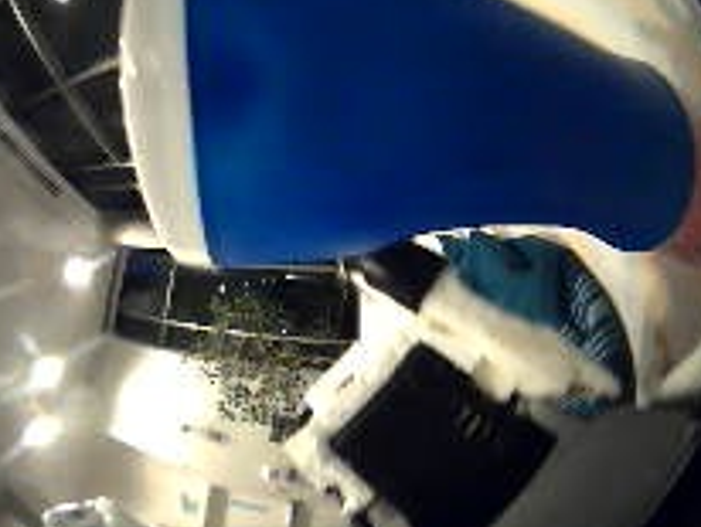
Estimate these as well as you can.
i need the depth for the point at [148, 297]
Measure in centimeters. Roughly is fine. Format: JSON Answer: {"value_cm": 323}
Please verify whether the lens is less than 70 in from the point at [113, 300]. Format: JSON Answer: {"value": false}
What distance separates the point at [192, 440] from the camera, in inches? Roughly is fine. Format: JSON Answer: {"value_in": 99}
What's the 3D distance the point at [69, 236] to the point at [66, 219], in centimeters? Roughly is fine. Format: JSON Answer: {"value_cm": 25}
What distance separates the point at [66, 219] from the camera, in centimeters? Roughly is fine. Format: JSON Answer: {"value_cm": 208}
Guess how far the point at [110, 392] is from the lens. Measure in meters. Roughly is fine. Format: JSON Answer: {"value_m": 2.48}
